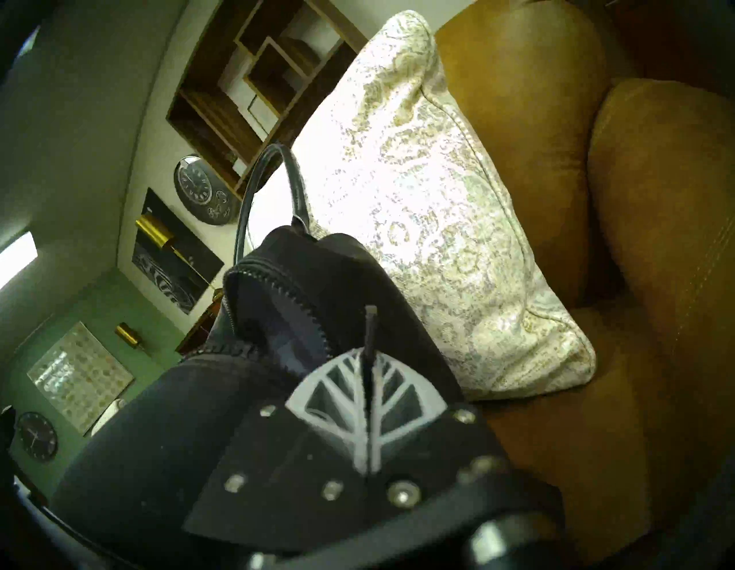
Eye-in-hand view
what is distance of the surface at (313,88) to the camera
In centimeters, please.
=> 123.2cm
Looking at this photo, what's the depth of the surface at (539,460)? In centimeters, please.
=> 20.9cm
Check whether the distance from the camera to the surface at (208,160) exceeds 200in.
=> no
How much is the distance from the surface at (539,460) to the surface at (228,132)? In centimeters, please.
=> 193.2cm
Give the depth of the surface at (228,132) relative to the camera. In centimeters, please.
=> 154.7cm
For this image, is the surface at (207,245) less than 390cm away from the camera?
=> yes
